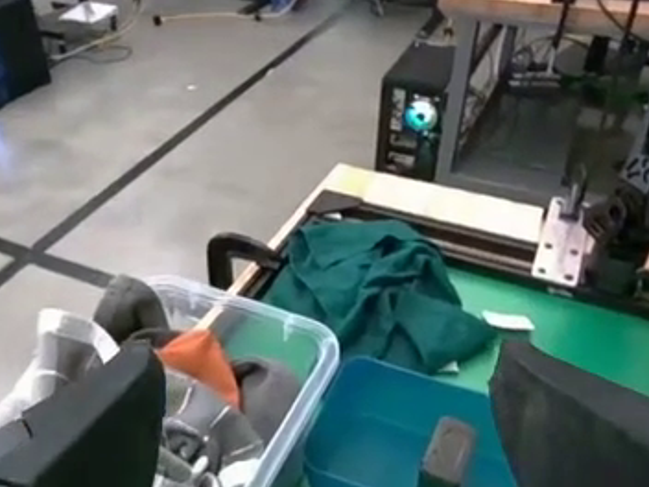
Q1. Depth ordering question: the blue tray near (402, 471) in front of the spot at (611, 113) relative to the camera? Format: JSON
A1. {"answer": true}

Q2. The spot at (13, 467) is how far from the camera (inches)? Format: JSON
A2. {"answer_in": 2.3}

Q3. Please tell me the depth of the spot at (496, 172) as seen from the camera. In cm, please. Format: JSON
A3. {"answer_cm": 242.5}

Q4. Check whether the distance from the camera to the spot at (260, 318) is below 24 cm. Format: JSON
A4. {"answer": false}

